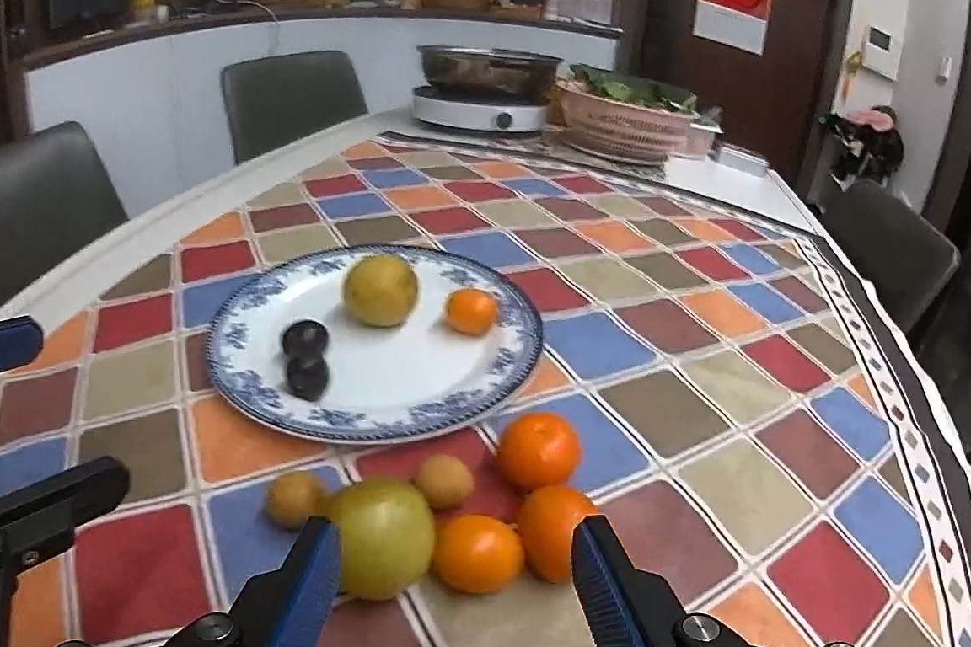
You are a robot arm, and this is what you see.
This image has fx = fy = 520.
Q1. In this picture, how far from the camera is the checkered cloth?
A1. 26.3 cm

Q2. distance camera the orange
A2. 19.7 cm

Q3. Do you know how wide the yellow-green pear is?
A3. 5.1 cm

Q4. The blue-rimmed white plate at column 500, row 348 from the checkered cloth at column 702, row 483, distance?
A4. 14.9 cm

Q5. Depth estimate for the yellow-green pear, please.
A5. 32.2 cm

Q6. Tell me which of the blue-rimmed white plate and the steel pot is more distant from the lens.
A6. The steel pot

